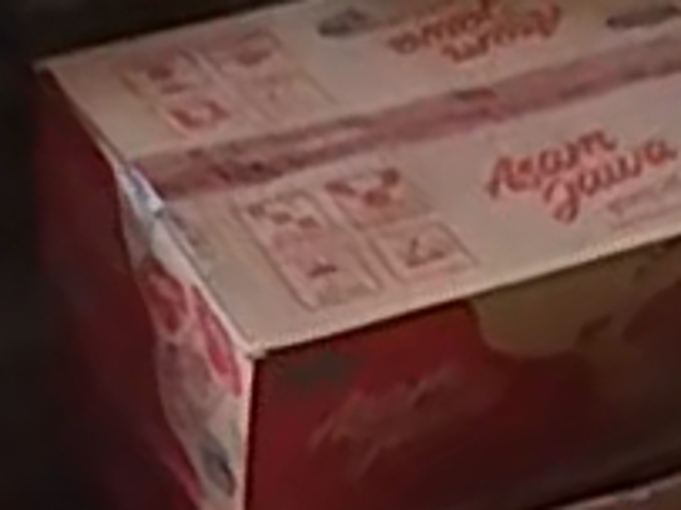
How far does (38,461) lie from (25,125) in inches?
7.49

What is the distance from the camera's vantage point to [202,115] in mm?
904

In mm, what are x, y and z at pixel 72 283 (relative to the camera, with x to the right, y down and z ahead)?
(-144, 15, 1043)

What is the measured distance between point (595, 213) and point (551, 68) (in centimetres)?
10.7

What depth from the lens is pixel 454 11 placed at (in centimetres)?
99.5

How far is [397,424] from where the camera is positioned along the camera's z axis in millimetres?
850

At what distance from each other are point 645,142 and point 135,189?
0.777 feet

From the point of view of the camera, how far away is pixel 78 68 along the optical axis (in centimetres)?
92.0

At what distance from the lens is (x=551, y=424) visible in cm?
90.7

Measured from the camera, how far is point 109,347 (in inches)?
41.26

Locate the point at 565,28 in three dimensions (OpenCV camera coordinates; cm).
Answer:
(11.0, -11.1, 98.5)

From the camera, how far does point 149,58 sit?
37.05 inches

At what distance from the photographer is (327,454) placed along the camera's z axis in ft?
2.748

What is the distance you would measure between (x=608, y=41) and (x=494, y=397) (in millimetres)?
205

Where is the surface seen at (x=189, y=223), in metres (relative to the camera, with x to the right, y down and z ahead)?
(-0.065, -0.014, 0.841)

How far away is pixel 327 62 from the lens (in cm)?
94.9

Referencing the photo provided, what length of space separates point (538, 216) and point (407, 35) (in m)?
0.147

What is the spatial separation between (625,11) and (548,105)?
3.75 inches
